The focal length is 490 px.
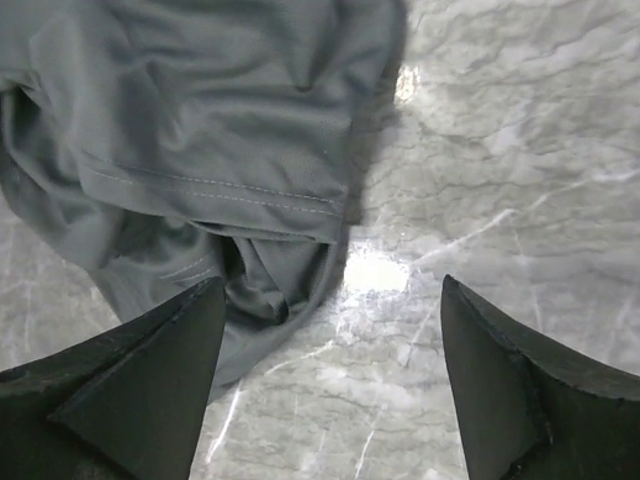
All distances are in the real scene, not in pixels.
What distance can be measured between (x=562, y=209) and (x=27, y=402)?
187 millimetres

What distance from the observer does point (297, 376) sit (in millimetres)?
254

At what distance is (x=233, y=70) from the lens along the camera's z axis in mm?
192

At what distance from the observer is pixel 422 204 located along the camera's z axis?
0.689 ft

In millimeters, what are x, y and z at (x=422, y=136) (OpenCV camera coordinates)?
(44, -44, 204)

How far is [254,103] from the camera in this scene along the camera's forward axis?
19.2 centimetres

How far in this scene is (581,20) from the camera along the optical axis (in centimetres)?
17.3

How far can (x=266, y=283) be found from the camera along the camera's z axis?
228mm

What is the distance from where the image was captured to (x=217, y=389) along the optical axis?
0.865 feet

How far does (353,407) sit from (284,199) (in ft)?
0.371

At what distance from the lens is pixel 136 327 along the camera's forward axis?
0.104 meters

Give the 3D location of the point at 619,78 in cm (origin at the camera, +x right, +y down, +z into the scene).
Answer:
(11.2, -6.0, 17.2)

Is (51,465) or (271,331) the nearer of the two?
(51,465)

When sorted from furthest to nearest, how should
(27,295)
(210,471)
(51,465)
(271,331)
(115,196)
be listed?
(27,295)
(210,471)
(271,331)
(115,196)
(51,465)

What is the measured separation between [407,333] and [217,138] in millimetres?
121

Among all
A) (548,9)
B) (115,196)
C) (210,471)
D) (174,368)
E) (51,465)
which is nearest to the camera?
(51,465)

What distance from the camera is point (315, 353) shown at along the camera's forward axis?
0.810 ft

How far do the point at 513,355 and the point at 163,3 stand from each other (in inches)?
7.05

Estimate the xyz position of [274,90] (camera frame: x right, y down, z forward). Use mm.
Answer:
(-18, -59, 192)

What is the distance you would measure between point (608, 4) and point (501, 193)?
0.079m

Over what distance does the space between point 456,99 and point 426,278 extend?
78 mm

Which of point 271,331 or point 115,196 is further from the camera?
point 271,331

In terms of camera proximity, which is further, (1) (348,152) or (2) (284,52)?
(1) (348,152)
